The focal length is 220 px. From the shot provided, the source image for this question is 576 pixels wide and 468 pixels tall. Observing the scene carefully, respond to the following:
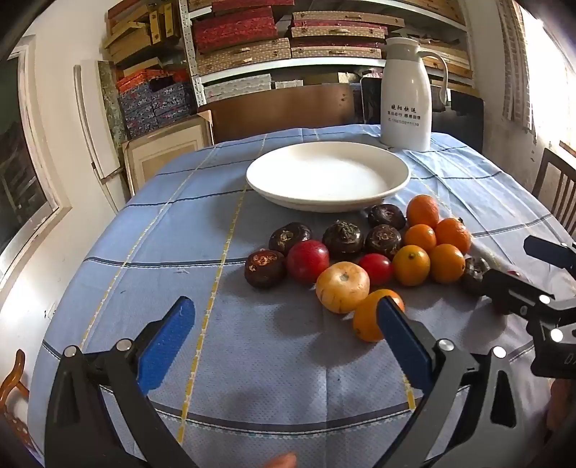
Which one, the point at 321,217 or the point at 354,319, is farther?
the point at 321,217

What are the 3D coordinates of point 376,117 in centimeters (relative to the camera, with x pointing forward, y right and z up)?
(105.3, 52.4, 68.2)

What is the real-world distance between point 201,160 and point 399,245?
55.2 cm

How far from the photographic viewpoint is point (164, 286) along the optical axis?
0.22 metres

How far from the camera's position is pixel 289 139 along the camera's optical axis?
0.60m

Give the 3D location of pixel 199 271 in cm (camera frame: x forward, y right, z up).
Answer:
(23.0, -9.4, -3.8)

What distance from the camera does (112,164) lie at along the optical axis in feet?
3.48

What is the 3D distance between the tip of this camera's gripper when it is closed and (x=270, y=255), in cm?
7.8

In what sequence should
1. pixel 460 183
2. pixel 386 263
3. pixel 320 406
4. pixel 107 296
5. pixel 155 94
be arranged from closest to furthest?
pixel 320 406, pixel 386 263, pixel 107 296, pixel 460 183, pixel 155 94

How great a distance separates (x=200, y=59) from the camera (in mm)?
878

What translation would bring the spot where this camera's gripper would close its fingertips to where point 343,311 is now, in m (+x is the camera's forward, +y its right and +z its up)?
(0.024, 0.044, -0.021)

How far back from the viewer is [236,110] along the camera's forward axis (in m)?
1.09

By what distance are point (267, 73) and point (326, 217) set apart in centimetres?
121.3

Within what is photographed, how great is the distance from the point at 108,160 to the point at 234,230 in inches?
54.68

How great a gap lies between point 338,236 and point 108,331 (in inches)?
10.53

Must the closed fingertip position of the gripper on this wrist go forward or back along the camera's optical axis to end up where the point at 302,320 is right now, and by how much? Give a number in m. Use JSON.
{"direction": "forward", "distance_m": 0.040}

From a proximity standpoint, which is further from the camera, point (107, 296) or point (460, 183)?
point (460, 183)

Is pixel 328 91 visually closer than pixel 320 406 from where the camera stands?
No

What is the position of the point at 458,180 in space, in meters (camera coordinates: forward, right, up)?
(0.323, 0.337, 0.111)

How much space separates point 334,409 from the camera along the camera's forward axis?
0.356ft

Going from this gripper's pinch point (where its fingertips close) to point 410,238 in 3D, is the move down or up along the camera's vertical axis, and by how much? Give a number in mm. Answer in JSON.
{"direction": "up", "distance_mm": 33}

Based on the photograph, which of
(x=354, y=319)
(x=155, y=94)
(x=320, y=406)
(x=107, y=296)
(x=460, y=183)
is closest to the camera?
(x=320, y=406)

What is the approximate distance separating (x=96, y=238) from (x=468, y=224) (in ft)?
5.00

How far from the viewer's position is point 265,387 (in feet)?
0.42

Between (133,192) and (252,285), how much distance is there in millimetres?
1446

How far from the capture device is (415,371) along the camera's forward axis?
2.51 inches

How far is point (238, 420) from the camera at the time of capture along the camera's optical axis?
10.8cm
